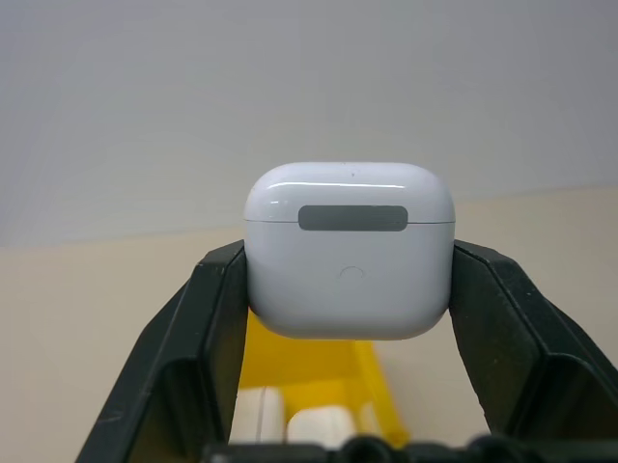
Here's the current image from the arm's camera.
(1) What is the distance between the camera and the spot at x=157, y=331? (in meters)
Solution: Roughly 0.064 meters.
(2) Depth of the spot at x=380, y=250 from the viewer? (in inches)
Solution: It's about 3.4 inches away.
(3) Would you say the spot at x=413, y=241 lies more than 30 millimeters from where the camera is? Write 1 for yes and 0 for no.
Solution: 1
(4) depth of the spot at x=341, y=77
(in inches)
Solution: It's 18.7 inches away.
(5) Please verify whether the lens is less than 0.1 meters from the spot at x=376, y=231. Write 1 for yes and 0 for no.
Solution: 1
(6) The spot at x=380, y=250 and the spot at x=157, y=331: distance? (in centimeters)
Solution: Just about 4.9 centimeters.
